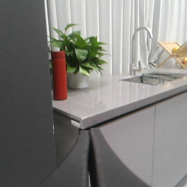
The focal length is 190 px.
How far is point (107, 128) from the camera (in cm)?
79.3
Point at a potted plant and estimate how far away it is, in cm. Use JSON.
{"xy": [77, 54], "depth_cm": 104.1}
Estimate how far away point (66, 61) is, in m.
1.114
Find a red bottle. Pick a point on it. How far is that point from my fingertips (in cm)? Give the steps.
Where the fingertips would meet: at (91, 141), depth ≈ 11.7 cm
Red bottle: at (59, 74), depth ≈ 90.8 cm
Ahead = object depth − fingertip depth = 90.8 − 11.7 = 79.1 cm
Right of the fingertips ≈ -14.7 cm
Down from the fingertips ≈ -10.3 cm
Distance = √(ahead² + right² + down²) = √(79.1² + (-14.7)² + (-10.3)²) = 81.1 cm
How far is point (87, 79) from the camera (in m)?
1.215
